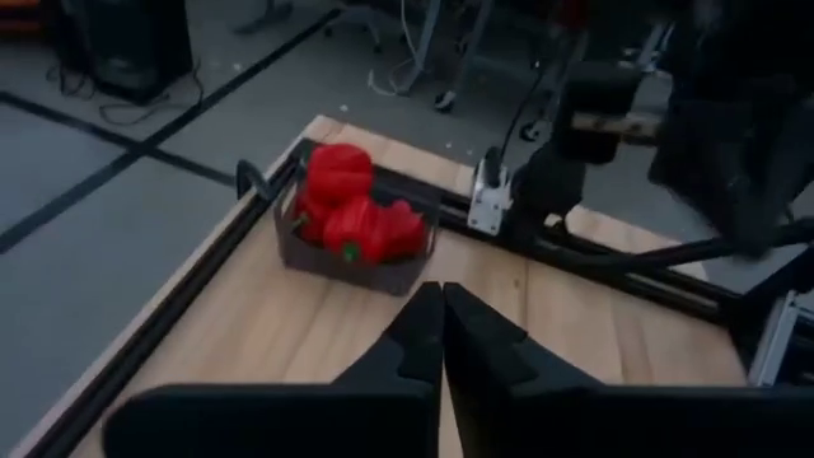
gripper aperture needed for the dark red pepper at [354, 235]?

6.6 cm

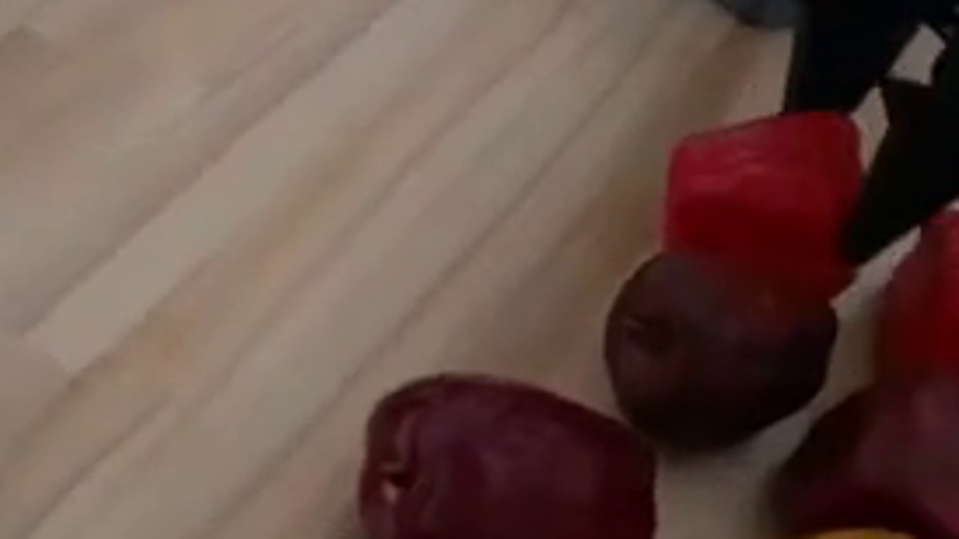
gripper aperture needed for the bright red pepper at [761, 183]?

6.0 cm

